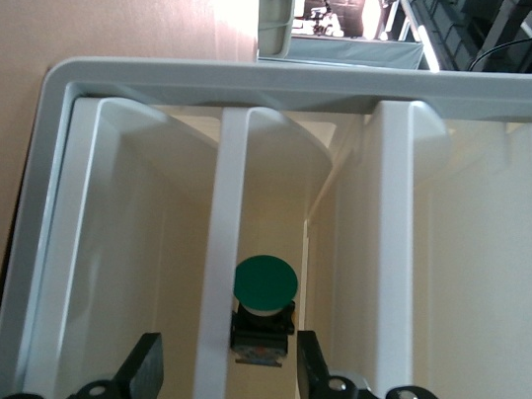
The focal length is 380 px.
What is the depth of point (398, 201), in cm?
14.6
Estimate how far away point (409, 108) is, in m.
0.155
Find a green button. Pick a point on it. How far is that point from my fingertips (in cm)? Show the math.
Where the fingertips would meet: pixel (230, 350), depth ≈ 16.4 cm
Green button: pixel (266, 280), depth ≈ 21.3 cm
Ahead = object depth - fingertip depth = 21.3 - 16.4 = 4.9 cm
Right of the fingertips ≈ 1.7 cm
Down from the fingertips ≈ -2.0 cm
Distance = sqrt(ahead^2 + right^2 + down^2) = sqrt(4.9^2 + 1.7^2 + (-2.0)^2) = 5.6 cm
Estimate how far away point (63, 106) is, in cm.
16.6
